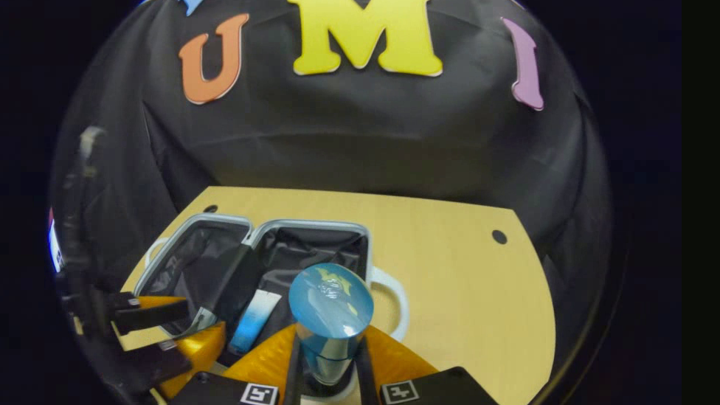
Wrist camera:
Is point <489, 111> farther from the camera than the bottle at pixel <330, 316>, or is it the other way around? -> point <489, 111>
I want to know how far point <510, 239> is from the camera. No need to be exact. Say it as you would aloud. -> fifty-five centimetres
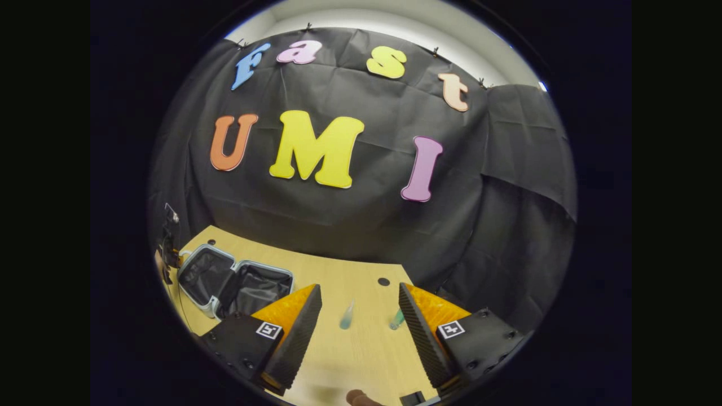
Is the greenish tube at pixel <396, 320> farther from the camera than point <264, 335>, or is it the other way around? -> the greenish tube at pixel <396, 320>
I want to know how far the open suitcase at pixel <234, 282> is from the camera. No need to be exact. Say it as you would aloud. -> forty-seven centimetres
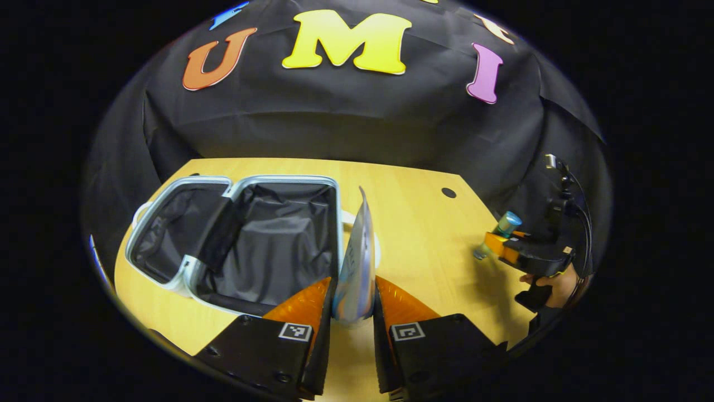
Is point <224, 147> farther from the camera than point <455, 102>, or is it the other way around? -> point <224, 147>
I want to know how far point <270, 224> is from the camera. No need to be exact. Say it as you would aloud. -> thirty-one centimetres
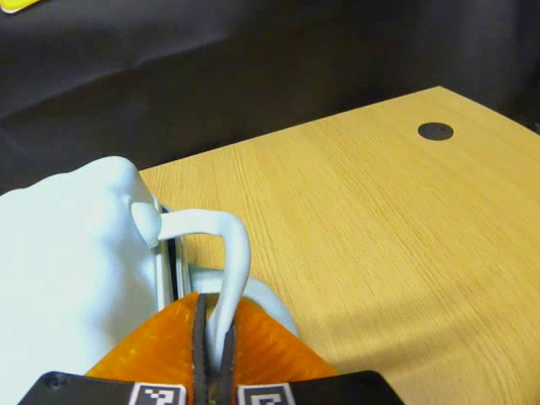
Is point <93, 87> farther from the camera than the bare wooden table at pixel <434, 280>, or is it the other way around? -> point <93, 87>
I want to know how far point <178, 118> is from the camera. No need to be exact. Say it as you would aloud. -> forty-two centimetres
